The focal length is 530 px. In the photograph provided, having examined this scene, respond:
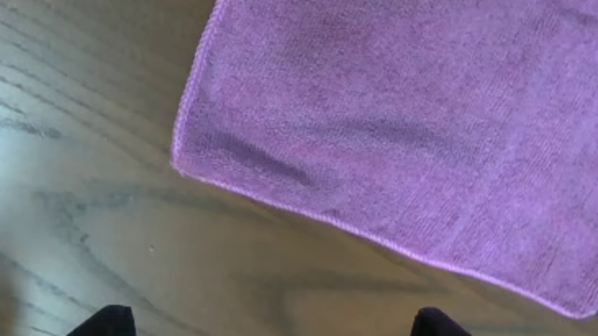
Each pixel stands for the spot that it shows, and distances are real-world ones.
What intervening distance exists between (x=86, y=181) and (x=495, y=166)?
0.21 metres

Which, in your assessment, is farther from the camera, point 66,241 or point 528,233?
point 528,233

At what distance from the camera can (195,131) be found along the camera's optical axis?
24.5 cm

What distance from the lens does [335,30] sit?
0.808 ft

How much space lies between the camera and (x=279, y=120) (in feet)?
0.83

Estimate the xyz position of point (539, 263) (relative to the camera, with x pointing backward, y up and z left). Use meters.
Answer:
(-0.323, -0.056, -0.141)

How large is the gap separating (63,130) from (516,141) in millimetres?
230

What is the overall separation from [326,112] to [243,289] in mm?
102

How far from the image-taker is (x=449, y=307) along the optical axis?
31.8 centimetres

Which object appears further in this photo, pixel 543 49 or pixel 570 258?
pixel 570 258

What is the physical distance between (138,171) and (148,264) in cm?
4.9

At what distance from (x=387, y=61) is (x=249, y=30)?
0.226 ft

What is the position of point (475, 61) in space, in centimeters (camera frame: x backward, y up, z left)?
(-27.0, 5.4, -8.8)

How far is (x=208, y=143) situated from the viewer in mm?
249

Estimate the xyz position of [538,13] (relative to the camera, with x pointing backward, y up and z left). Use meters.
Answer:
(-0.270, 0.077, -0.119)

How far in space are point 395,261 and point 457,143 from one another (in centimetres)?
7.2

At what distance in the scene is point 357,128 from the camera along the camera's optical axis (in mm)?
266

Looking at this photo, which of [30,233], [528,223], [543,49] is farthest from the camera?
[528,223]

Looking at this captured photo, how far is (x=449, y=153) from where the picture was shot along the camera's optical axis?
0.28 metres

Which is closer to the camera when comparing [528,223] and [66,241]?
[66,241]

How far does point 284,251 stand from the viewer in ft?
0.91

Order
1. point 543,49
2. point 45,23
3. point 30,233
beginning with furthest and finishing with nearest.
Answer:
point 543,49 → point 30,233 → point 45,23

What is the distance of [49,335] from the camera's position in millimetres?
261
